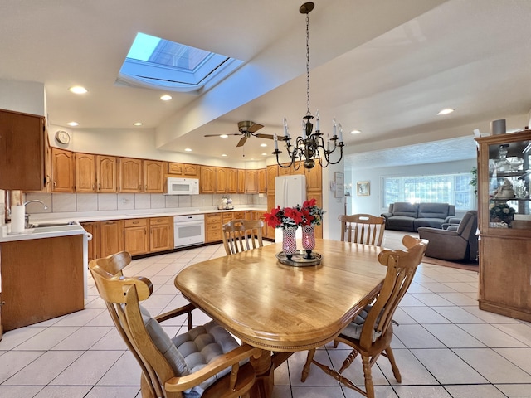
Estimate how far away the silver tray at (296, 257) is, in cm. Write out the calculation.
Edge pixels: (276, 257), (321, 257)
Real size ~ 34.5 cm
Apparent size = 321 - 276 = 45 px
Focal length ~ 230 px
Distance = focal length * real size / apparent size = 230 * 34.5 / 45 = 176.3 cm
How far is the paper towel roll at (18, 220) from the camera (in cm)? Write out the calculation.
Edge pixels: (18, 204), (18, 233)
Real size ~ 29.3 cm
Apparent size = 233 - 204 = 29 px
Distance = focal length * real size / apparent size = 230 * 29.3 / 29 = 232.4 cm
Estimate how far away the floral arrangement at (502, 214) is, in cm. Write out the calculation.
Edge pixels: (489, 213), (515, 213)
Real size ~ 26.8 cm
Apparent size = 515 - 489 = 26 px
Distance = focal length * real size / apparent size = 230 * 26.8 / 26 = 237.1 cm
